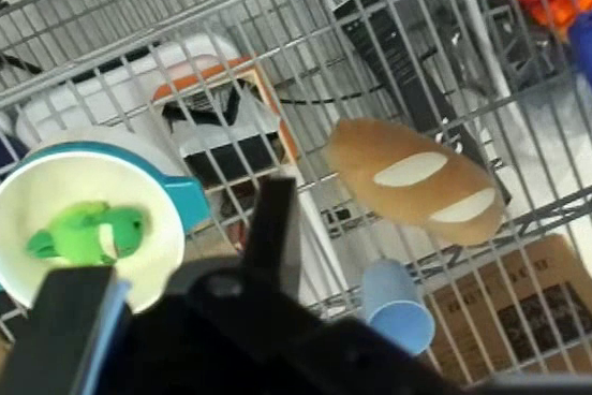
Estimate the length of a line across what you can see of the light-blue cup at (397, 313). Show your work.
Real span: about 7.5 cm
Edge pixels: (367, 268), (423, 352)
Span in pixels = sqrt((423 - 367)^2 + (352 - 268)^2) = 101 px
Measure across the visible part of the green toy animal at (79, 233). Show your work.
Real span: about 7.6 cm
Edge pixels: (31, 235), (144, 232)
Span in pixels = sqrt((144 - 31)^2 + (235 - 232)^2) = 113 px
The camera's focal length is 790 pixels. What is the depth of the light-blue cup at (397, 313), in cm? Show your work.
Distance from the camera = focal length * real span / span in pixels = 790 * 7.5 / 101 = 58.7 cm
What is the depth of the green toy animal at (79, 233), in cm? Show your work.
Distance from the camera = focal length * real span / span in pixels = 790 * 7.6 / 113 = 53.1 cm
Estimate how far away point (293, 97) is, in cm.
124.1
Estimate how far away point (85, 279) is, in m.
0.109
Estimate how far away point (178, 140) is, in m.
0.935
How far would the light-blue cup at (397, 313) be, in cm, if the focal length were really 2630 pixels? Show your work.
Distance from the camera = focal length * real span / span in pixels = 2630 * 7.5 / 101 = 195.3 cm
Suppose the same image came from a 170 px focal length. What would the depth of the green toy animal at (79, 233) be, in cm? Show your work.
Distance from the camera = focal length * real span / span in pixels = 170 * 7.6 / 113 = 11.4 cm
